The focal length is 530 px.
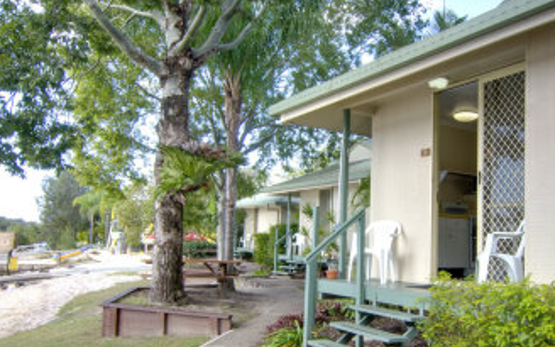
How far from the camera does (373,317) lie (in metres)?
5.79

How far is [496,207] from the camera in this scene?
5217mm

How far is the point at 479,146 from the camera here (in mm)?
5343

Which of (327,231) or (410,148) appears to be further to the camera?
(327,231)

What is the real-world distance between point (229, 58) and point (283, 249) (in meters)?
6.27

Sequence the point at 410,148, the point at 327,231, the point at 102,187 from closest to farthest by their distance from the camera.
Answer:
1. the point at 410,148
2. the point at 327,231
3. the point at 102,187

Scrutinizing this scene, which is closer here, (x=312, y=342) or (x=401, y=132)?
(x=312, y=342)

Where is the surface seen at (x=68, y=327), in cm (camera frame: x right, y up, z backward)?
(-371, -280, -989)

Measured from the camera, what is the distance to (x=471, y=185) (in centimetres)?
746

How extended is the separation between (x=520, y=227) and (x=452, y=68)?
1.79m

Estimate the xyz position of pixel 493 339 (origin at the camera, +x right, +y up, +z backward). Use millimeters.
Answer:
(1253, -961, -2873)

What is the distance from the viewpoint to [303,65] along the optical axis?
16.8 m

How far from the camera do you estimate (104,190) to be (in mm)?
18053

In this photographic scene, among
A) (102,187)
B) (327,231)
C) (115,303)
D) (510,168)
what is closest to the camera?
(510,168)

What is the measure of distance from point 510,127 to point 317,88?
251 cm

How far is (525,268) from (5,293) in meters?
18.5

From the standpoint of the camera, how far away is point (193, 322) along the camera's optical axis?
822cm

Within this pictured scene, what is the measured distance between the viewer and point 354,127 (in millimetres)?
8105

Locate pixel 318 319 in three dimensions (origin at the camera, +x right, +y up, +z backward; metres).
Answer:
(0.60, -2.04, -7.23)

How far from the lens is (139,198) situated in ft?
115

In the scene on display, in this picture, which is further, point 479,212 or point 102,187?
point 102,187

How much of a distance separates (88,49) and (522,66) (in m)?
9.14

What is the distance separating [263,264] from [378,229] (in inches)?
449
